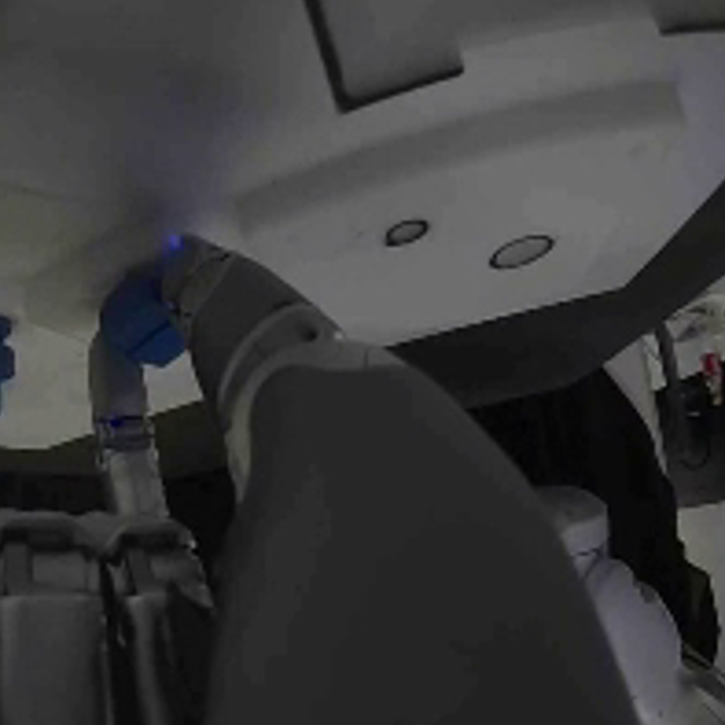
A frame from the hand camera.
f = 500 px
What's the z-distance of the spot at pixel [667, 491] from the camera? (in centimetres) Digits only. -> 135.7
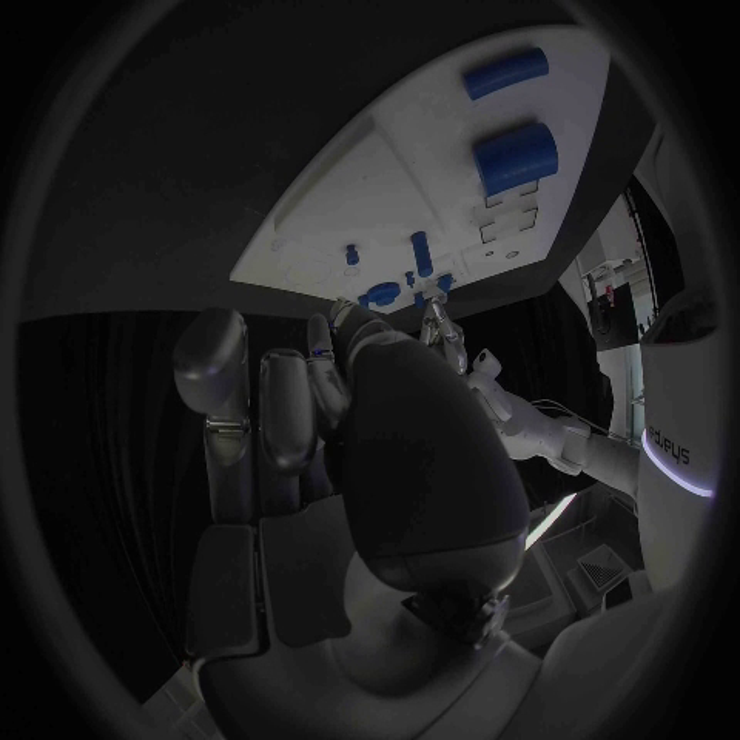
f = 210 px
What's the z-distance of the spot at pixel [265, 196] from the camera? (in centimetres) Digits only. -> 13.2
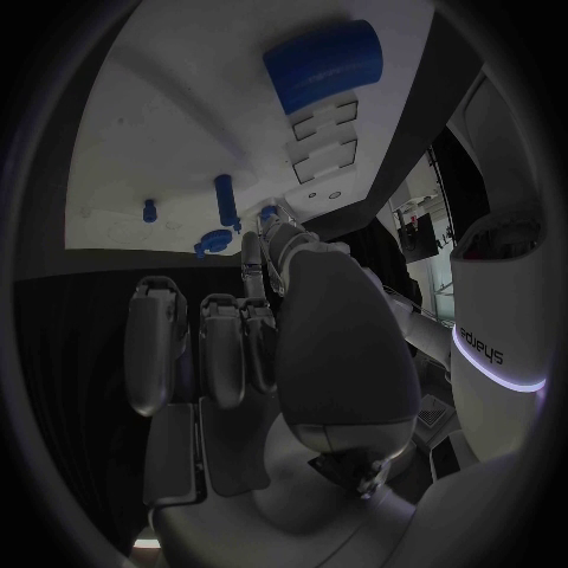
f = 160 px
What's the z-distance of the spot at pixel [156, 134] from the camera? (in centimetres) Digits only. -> 6.3
